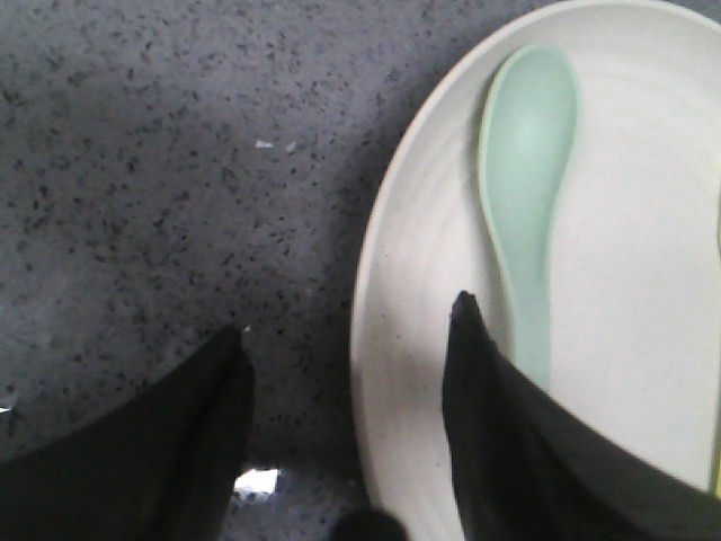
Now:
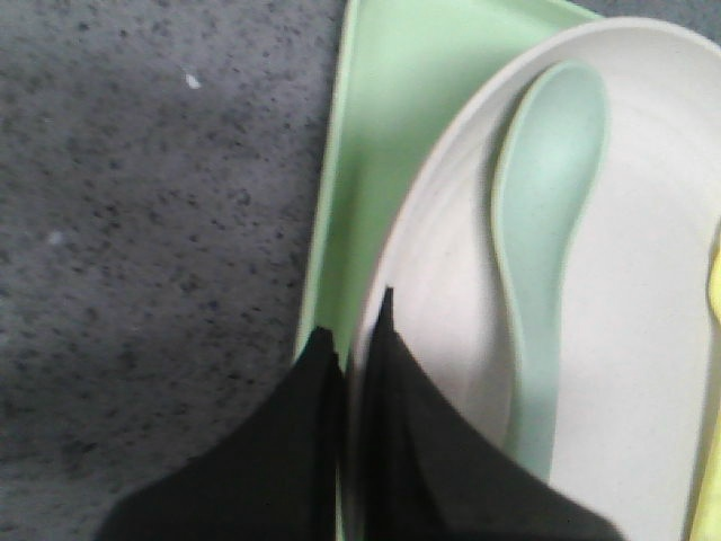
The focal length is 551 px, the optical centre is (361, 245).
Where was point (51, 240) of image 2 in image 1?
out of view
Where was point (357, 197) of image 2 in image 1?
out of view
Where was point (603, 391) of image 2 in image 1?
out of view
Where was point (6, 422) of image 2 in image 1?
out of view
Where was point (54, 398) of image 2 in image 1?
out of view
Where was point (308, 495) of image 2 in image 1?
on the gripper
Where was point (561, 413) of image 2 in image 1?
out of view
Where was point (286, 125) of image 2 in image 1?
out of view
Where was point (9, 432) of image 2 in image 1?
out of view
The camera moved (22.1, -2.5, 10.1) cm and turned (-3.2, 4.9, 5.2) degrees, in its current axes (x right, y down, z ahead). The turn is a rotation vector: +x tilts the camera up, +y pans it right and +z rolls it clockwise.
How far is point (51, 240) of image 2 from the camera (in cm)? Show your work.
Same point in image 1: out of view, so can't triangulate
Depth ≈ 14.6 cm
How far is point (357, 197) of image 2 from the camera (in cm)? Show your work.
Same point in image 1: out of view, so can't triangulate
Depth ≈ 18.1 cm
